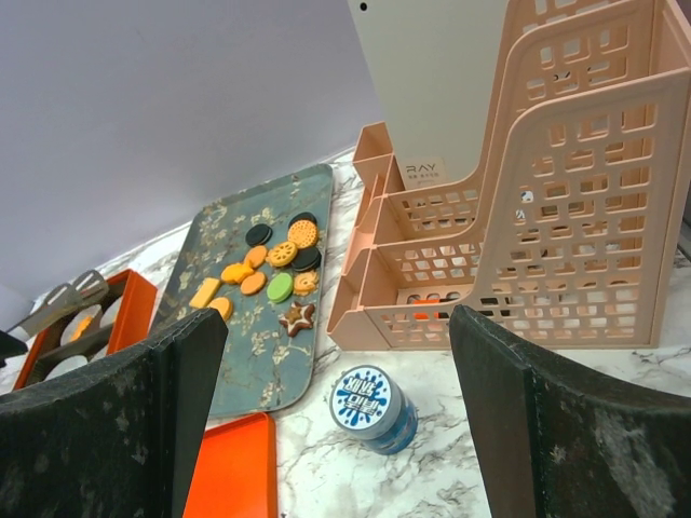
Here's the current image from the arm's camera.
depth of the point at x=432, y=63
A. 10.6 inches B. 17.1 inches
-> B. 17.1 inches
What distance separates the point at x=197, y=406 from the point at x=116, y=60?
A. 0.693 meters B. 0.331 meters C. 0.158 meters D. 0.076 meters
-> A. 0.693 meters
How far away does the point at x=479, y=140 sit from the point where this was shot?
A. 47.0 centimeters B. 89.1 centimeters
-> A. 47.0 centimeters
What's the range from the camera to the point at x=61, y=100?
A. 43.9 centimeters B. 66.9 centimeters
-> B. 66.9 centimeters
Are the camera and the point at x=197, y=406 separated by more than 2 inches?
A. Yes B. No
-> A. Yes
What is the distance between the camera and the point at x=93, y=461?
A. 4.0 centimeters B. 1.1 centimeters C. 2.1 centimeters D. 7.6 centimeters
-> D. 7.6 centimeters
